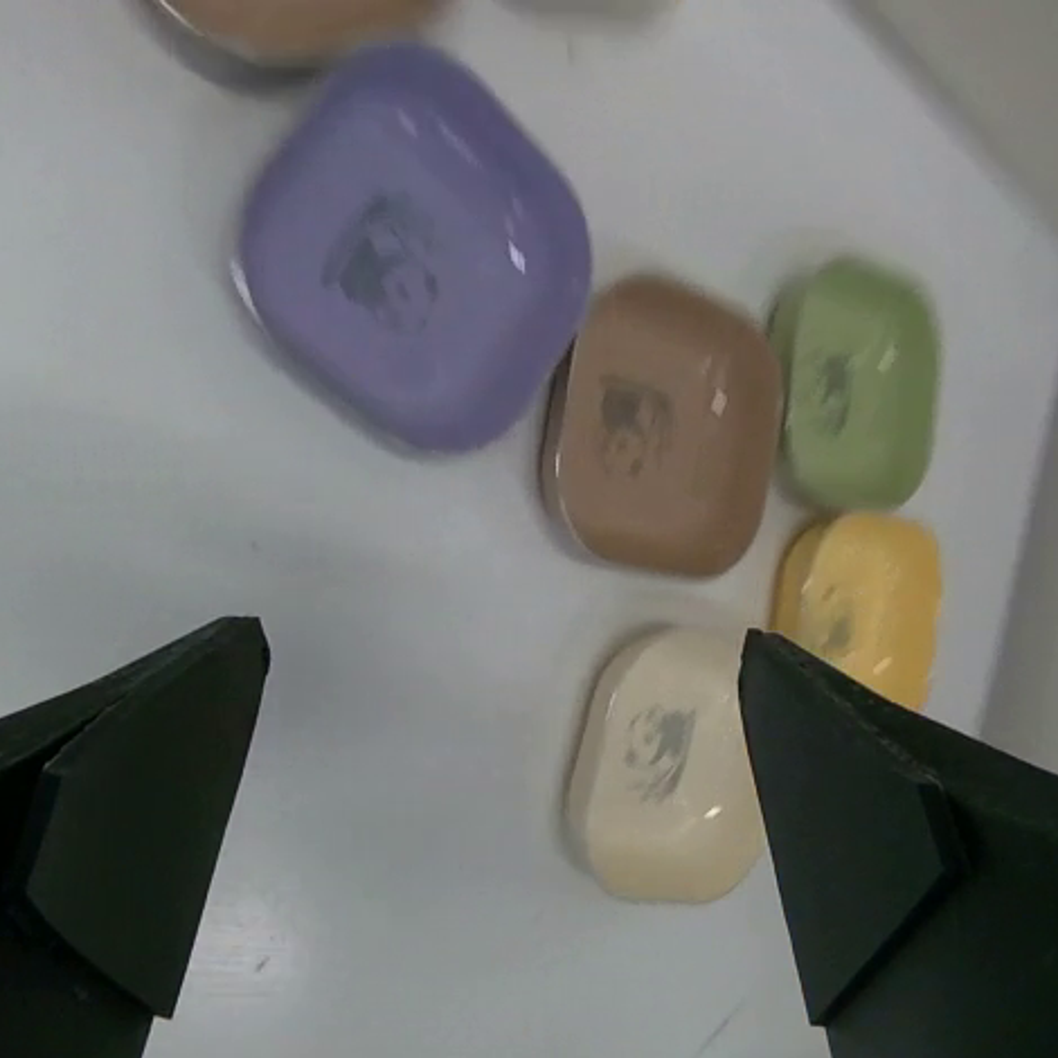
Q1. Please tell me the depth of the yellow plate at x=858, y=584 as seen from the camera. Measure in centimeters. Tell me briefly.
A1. Looking through the camera, the yellow plate at x=858, y=584 is about 59.3 cm away.

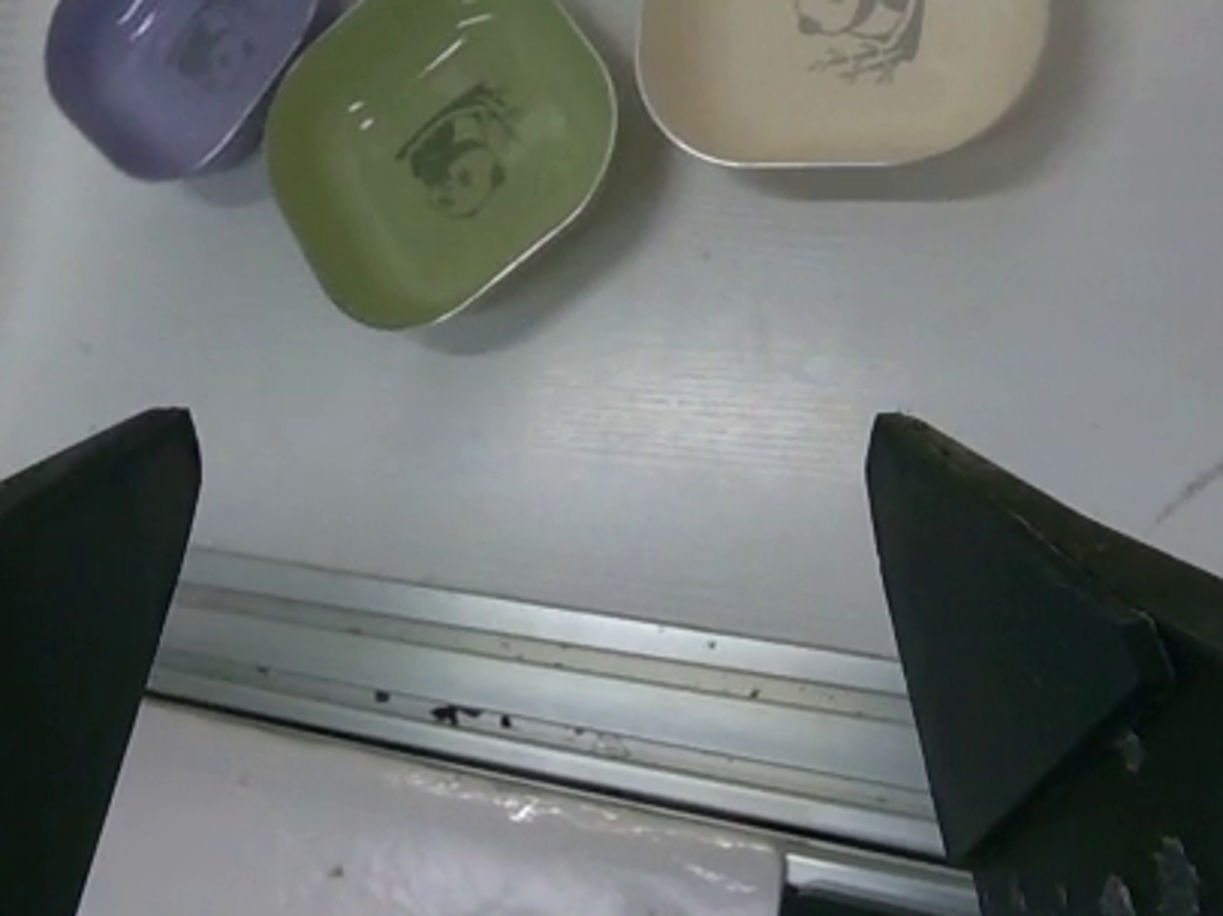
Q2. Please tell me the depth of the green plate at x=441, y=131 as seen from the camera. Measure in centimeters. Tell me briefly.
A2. Looking through the camera, the green plate at x=441, y=131 is about 50.4 cm away.

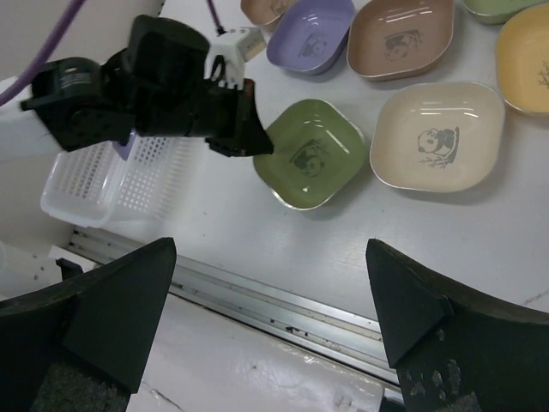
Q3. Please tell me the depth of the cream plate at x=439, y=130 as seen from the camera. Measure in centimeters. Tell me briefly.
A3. Looking through the camera, the cream plate at x=439, y=130 is about 43.3 cm away.

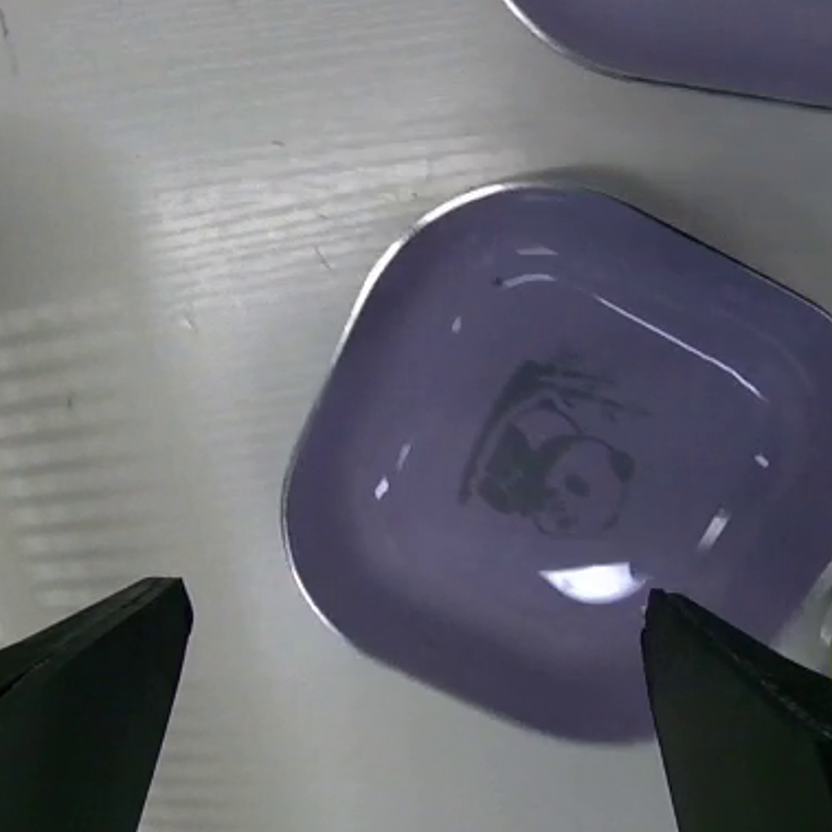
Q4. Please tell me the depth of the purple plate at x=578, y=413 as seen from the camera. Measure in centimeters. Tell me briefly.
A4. Looking through the camera, the purple plate at x=578, y=413 is about 25.3 cm away.

